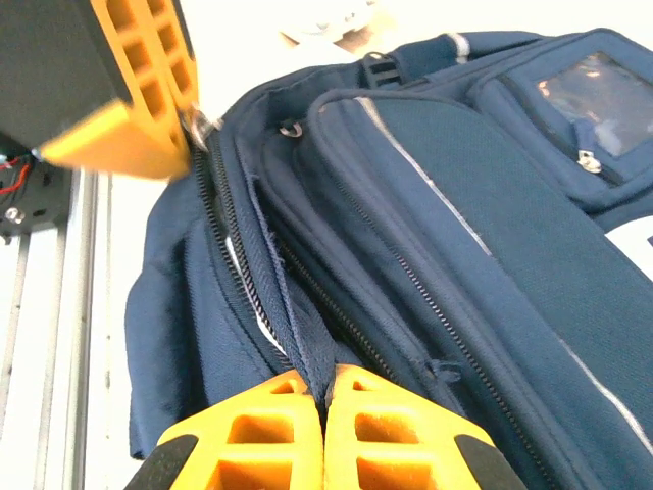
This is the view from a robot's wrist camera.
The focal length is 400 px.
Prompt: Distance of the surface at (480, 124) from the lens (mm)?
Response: ~209 mm

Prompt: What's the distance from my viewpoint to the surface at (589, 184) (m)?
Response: ~0.244 m

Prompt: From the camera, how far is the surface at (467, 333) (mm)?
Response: ~130 mm

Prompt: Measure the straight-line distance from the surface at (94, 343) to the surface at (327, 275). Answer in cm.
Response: ~23.2 cm

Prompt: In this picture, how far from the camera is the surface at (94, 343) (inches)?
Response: ~11.1 in

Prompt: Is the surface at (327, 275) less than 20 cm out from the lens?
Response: yes

